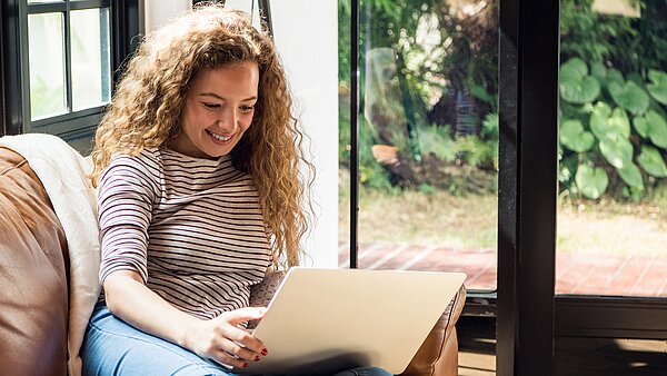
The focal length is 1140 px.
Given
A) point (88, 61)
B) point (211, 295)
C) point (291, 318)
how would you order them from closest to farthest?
point (291, 318) < point (211, 295) < point (88, 61)

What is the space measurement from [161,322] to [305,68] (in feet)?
5.30

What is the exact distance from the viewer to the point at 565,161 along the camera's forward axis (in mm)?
3322

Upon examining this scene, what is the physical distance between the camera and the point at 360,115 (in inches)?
136

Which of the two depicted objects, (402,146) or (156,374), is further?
(402,146)

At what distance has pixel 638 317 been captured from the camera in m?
3.44

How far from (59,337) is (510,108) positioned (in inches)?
59.0

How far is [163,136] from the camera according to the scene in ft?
7.45

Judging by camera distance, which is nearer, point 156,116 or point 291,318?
point 291,318

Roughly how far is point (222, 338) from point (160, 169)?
0.48 m

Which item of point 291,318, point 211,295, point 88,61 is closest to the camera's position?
point 291,318

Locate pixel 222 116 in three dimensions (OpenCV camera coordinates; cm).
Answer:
(-22, -14, 225)

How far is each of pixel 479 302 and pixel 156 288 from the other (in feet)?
5.20

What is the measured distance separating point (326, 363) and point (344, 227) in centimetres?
152

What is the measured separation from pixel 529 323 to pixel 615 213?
449 millimetres

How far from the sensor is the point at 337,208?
349 centimetres

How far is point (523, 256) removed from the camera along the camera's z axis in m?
3.20

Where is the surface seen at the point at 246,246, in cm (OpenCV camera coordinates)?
(-18, 12, 229)

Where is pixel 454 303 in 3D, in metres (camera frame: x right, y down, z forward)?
(0.26, 0.25, 2.42)

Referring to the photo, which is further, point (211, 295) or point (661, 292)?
point (661, 292)

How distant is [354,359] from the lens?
203 cm

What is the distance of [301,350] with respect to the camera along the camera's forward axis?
1937mm

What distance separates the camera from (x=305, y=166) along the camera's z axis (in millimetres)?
3510
